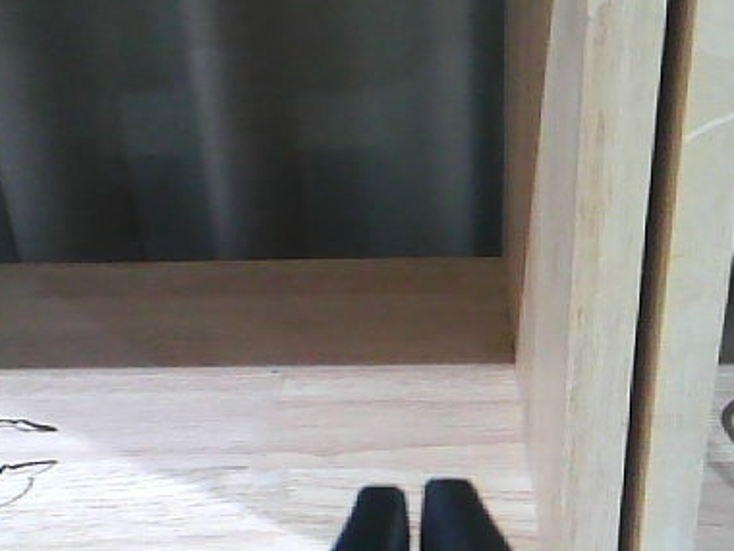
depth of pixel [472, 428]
Around 40.6 cm.
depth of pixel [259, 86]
Around 61.1 cm.
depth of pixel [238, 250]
Around 64.6 cm.
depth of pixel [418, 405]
Around 42.4 cm.
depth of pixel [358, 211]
Around 64.4 cm.
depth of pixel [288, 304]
Around 52.9 cm.
